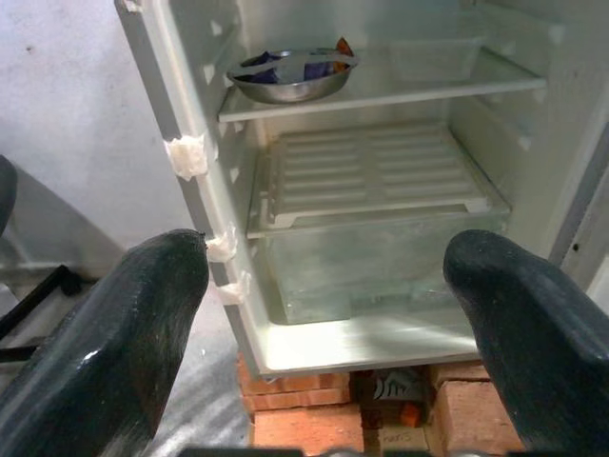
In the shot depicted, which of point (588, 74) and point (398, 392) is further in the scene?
point (398, 392)

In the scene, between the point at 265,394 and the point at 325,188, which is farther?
the point at 265,394

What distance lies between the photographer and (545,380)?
0.214 ft

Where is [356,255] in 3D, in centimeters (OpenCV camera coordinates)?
(7.9, 4.4, 60.0)

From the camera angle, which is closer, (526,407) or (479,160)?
(526,407)

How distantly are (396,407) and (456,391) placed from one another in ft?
0.652

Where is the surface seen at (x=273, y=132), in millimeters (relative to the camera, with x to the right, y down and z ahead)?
(-61, -180, 737)

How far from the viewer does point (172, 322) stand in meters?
0.078

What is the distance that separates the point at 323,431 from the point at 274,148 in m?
0.538

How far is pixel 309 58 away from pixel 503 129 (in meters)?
0.287

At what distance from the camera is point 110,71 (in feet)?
2.540

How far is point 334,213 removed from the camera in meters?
0.545

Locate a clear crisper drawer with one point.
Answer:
(371, 266)

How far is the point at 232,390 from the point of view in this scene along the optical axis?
0.866 metres

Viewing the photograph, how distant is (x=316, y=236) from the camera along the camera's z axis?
0.569 metres

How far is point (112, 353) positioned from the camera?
57 mm

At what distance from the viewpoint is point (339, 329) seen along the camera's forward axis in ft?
2.244

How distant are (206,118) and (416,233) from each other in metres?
0.341
